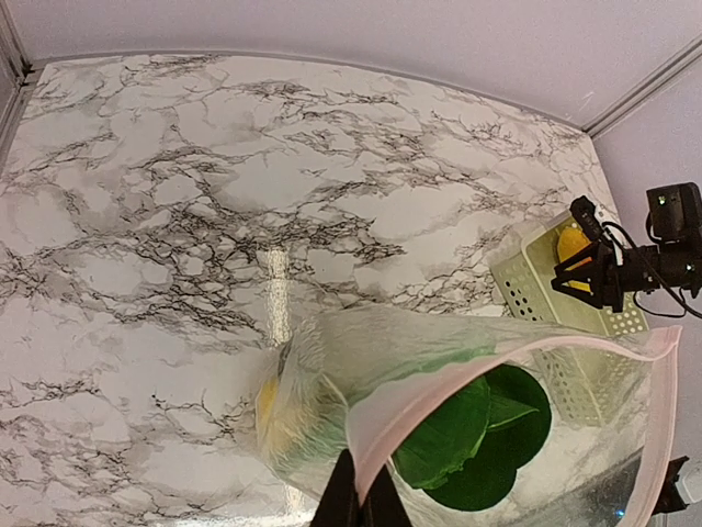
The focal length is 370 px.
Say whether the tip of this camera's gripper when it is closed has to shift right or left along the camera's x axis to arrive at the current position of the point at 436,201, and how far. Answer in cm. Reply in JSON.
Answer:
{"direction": "right", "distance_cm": 10.8}

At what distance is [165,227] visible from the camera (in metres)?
0.380

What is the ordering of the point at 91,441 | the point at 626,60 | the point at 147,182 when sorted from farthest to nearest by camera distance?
the point at 626,60, the point at 147,182, the point at 91,441

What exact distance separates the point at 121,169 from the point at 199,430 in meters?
0.318

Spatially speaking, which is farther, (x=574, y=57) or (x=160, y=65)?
(x=574, y=57)

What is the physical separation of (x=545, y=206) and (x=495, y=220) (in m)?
0.135

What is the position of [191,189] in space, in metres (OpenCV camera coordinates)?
(-0.198, -0.097, 0.402)

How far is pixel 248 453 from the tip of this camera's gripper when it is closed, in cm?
30.3

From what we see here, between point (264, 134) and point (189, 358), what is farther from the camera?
point (264, 134)

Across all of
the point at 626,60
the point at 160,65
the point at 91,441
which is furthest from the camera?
the point at 626,60

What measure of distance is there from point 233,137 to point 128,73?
0.211m

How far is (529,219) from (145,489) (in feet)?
2.120

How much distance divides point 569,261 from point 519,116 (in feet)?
1.127

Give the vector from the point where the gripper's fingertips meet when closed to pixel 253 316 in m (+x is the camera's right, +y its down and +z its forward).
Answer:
(-0.112, -0.004, 0.292)

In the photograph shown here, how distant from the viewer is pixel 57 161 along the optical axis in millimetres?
353

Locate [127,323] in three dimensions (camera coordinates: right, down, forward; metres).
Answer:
(-0.244, 0.055, 0.338)

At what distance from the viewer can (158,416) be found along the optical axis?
321mm

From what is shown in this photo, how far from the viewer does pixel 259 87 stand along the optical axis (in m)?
0.474

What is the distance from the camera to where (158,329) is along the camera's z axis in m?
0.348

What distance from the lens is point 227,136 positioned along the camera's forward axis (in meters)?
0.437

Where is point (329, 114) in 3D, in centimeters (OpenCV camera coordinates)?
(-4.1, -22.2, 49.5)

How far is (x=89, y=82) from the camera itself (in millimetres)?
394

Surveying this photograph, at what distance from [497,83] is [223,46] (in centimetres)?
50.2

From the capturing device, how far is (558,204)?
0.602 metres

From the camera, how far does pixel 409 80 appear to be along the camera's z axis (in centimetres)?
57.2

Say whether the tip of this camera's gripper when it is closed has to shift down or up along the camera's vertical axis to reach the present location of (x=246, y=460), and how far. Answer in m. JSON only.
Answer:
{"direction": "down", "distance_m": 0.142}

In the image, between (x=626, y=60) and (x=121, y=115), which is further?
(x=626, y=60)
